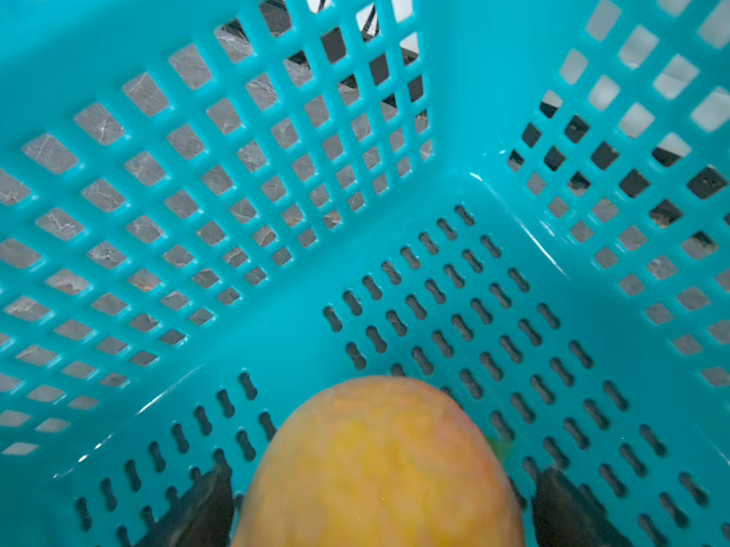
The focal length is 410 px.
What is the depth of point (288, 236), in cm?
13.5
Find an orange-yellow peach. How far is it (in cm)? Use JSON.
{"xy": [379, 486], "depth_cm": 7.6}
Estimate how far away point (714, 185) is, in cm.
9.9
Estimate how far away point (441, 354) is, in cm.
14.3
